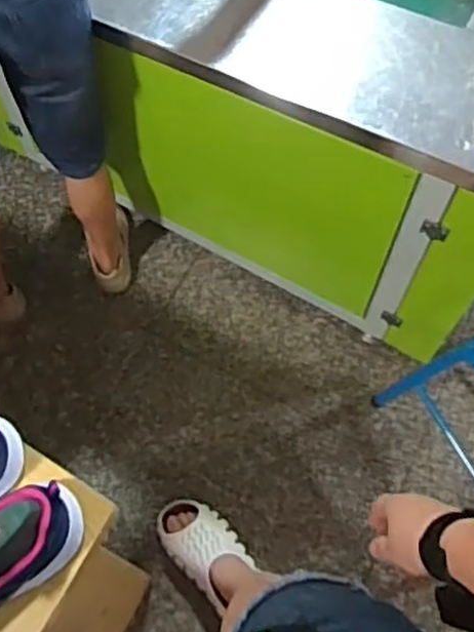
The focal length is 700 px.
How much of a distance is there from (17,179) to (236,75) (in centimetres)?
93.9

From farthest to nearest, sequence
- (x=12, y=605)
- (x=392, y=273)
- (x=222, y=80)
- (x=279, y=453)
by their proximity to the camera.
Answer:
1. (x=279, y=453)
2. (x=392, y=273)
3. (x=222, y=80)
4. (x=12, y=605)

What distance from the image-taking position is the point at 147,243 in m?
1.687

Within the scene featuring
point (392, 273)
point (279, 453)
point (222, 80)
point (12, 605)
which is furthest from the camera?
point (279, 453)

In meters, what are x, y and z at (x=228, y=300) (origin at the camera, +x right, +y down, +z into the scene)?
(-0.023, -0.042, 1.632)

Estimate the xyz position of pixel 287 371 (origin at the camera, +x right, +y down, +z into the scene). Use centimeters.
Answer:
(10.6, 11.3, 156.2)

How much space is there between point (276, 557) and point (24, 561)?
2.813ft

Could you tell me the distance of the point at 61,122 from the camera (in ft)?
3.685

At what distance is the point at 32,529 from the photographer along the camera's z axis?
631mm

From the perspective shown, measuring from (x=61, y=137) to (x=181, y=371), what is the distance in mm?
645

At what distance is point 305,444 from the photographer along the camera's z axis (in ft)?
4.937

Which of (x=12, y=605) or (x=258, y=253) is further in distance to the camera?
(x=258, y=253)

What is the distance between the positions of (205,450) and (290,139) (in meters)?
0.678

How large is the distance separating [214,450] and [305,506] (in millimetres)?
205

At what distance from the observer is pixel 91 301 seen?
1626 millimetres

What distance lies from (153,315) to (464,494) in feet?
2.394

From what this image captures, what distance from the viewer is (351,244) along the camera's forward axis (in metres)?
1.564

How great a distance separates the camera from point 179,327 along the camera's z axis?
1603 millimetres

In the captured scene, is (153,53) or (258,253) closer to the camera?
(153,53)

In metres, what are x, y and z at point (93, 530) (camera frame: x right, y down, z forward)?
(-0.140, 0.202, 0.706)

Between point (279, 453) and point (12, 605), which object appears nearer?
point (12, 605)

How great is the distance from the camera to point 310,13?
3.490 ft

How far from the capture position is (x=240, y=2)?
1.051 m
